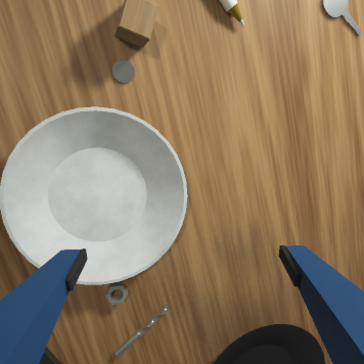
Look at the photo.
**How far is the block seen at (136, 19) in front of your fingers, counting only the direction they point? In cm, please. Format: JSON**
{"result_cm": 19}

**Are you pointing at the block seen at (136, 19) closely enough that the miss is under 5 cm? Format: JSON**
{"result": false}

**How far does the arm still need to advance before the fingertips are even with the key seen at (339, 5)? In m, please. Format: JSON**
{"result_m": 0.28}

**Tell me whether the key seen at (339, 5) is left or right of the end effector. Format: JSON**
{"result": "right"}

